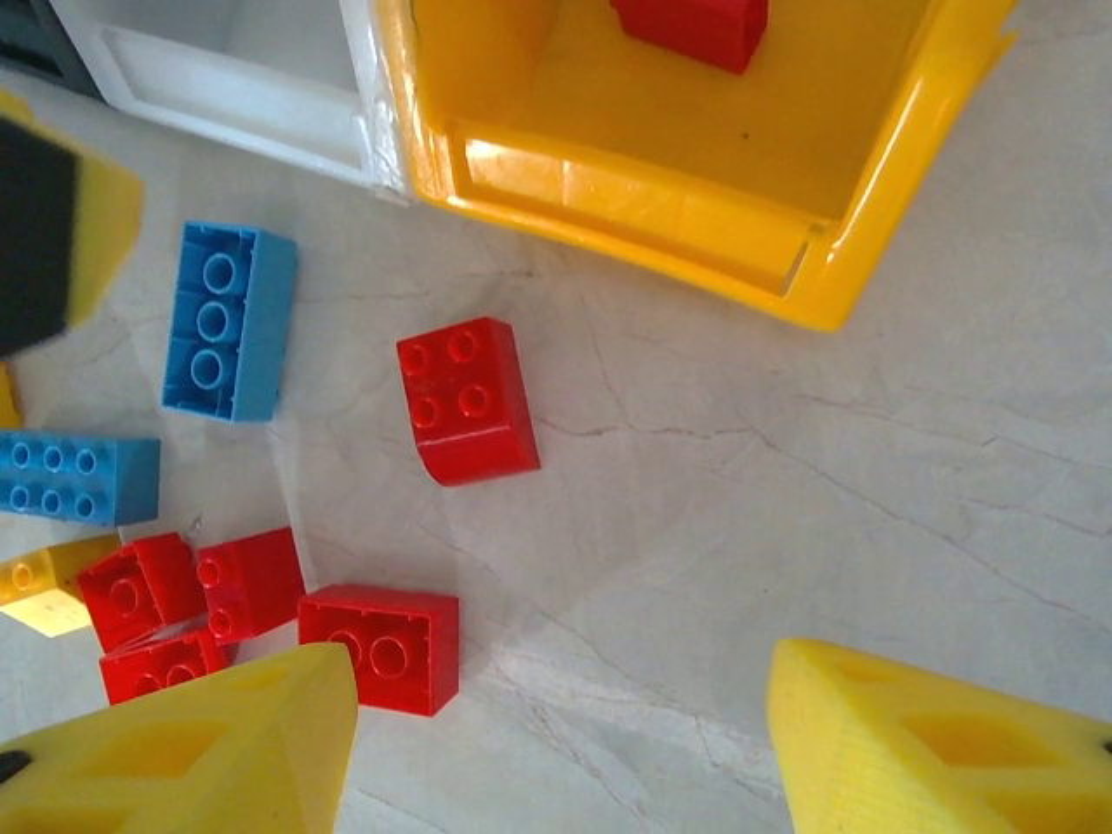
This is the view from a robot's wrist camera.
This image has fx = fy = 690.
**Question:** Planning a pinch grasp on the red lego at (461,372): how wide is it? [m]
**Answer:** That'd be about 0.034 m.

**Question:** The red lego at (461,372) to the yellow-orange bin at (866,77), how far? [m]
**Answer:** Estimated: 0.137 m.

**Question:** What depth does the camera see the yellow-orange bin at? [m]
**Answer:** 0.183 m, roughly.

